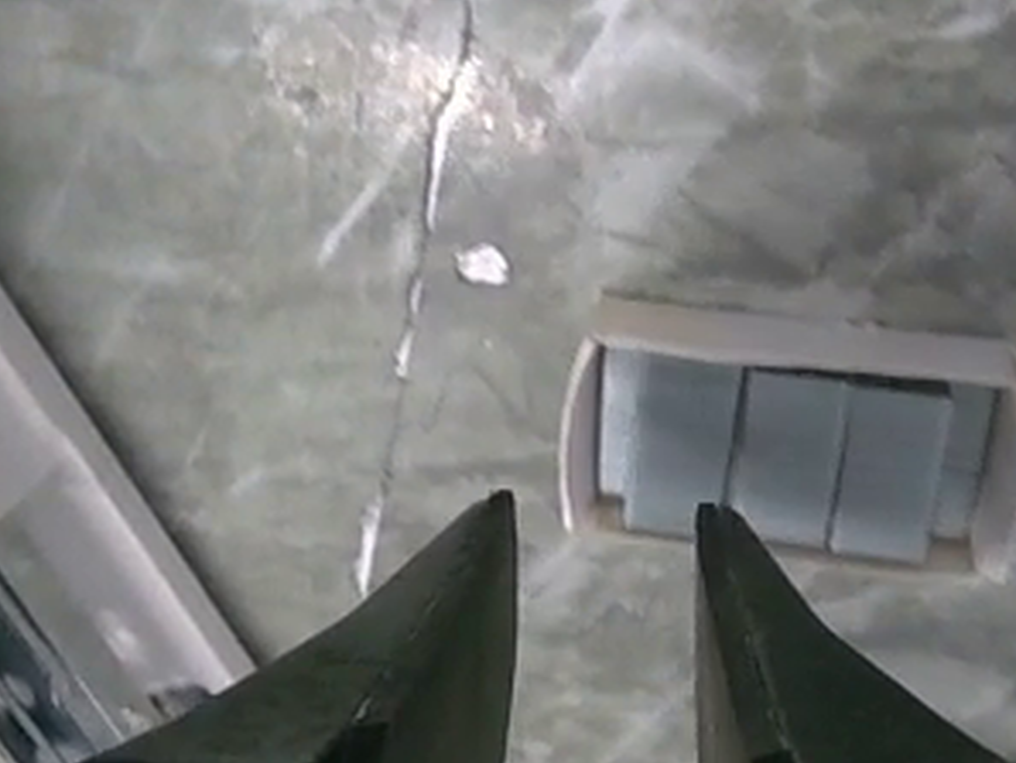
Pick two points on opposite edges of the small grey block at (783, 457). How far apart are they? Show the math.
Actual span ≈ 1.3 cm
Endpoints: (738, 450), (839, 466)
Apparent span = √((839 − 738)² + (466 − 450)²) = 102 px
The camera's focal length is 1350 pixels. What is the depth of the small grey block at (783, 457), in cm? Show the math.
Distance = focal length × actual span ÷ apparent span = 1350 × 1.3 ÷ 102 = 17.2 cm
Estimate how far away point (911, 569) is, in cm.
18.6
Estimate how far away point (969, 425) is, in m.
0.170
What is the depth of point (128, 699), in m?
0.204
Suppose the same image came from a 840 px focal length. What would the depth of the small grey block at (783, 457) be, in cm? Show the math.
Distance = focal length × actual span ÷ apparent span = 840 × 1.3 ÷ 102 = 10.7 cm
